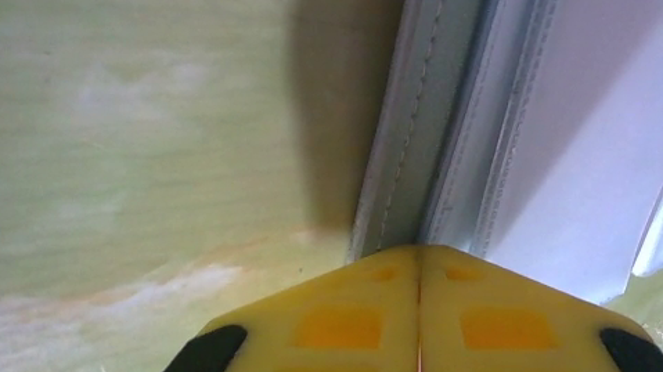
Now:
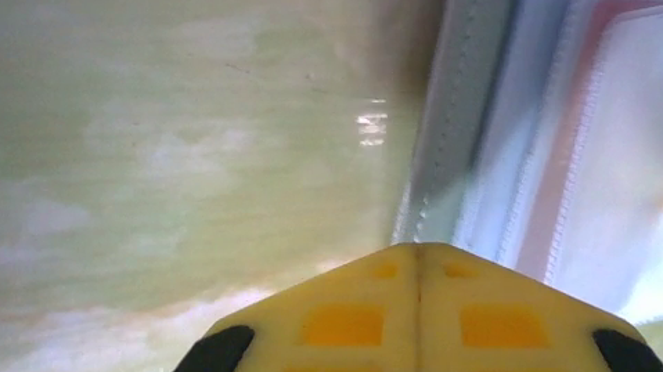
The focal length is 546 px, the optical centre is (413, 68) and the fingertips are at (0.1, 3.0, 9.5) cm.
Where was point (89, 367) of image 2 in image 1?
[4, 370]
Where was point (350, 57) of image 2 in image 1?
out of view
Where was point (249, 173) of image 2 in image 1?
[207, 122]
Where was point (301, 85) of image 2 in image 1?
[271, 7]
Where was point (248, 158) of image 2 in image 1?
[205, 102]
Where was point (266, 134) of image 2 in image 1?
[228, 72]
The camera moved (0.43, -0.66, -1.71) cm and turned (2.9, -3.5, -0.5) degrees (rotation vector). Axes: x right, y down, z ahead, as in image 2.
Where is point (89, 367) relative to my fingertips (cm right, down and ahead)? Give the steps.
Match in image 1: (4, 370)
Lens distortion: small
With the camera's turn undone = (4, 370) rotated by (-2.9, 3.5, 0.5) degrees = (40, 390)
Disparity in x = 40 − 89 = -49 px
Pixels from centre = 40 − 413 = -373 px
Depth = (focal length × move right − pixels from centre × move ahead) ÷ disparity = (546 × 0.43 − (-373) × (-1.71)) ÷ (-49) = (234.78 − 637.83) ÷ (-49) = -403.05 ÷ (-49) = 8.2 cm
Right of the camera ≈ -5.0 cm
Down from the camera ≈ 4.6 cm
From the fingertips = (right, down, depth) − fingertips = (-5.0, 4.6, 8.2) − (0.1, 3.0, 9.5) = (-5.1, 1.6, -1.3) cm
Between the fingers? no
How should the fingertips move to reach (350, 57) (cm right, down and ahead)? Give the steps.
Match in image 1: out of view, so can't triangulate
Estimated depth ≈ 8.7 cm
Right of the camera = (x − centre x) × depth ÷ focal length = (350 − 413) × 8.7 ÷ 546 = -1.0 cm
Down from the camera = (y − centre y) × depth ÷ focal length = (57 − 68) × 8.7 ÷ 546 = -0.2 cm
From the fingertips = (right, down, depth) − fingertips = (-1.0, -0.2, 8.7) − (0.1, 3.0, 9.5) = (-1.1, -3.2, -0.8) cm
Between the fingers? no
